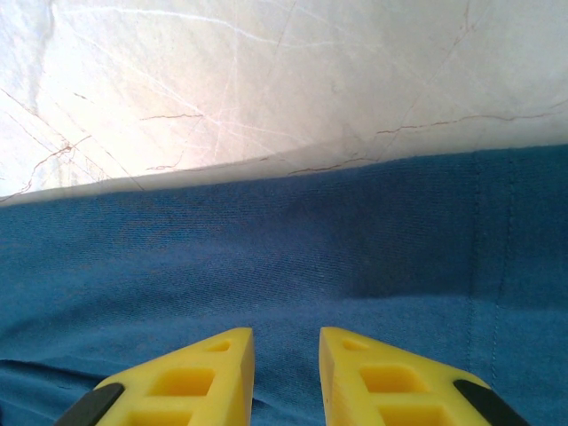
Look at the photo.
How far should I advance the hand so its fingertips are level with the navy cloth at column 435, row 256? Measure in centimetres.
1.5 centimetres.

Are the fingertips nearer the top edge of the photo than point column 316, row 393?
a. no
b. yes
b

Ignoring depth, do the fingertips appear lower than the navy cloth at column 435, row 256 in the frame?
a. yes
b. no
a

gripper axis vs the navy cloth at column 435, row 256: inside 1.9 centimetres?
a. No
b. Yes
a

